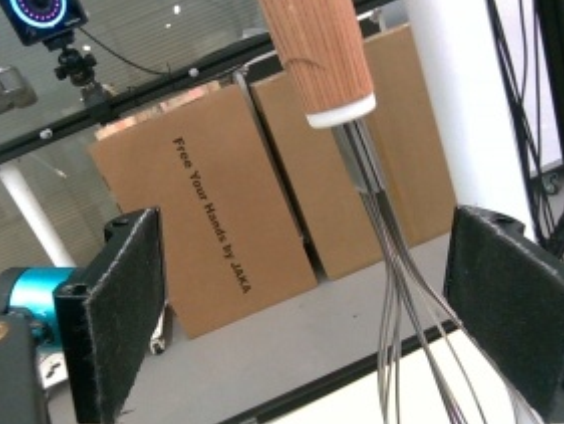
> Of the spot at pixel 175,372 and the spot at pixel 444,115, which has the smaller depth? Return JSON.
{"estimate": "spot at pixel 444,115"}
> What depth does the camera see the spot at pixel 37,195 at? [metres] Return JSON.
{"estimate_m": 2.26}
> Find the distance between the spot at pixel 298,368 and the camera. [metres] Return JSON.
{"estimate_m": 1.56}
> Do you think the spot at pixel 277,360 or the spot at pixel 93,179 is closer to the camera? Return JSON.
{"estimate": "spot at pixel 277,360"}
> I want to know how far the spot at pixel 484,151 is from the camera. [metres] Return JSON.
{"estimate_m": 0.12}
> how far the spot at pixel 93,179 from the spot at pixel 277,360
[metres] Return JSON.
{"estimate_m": 1.41}
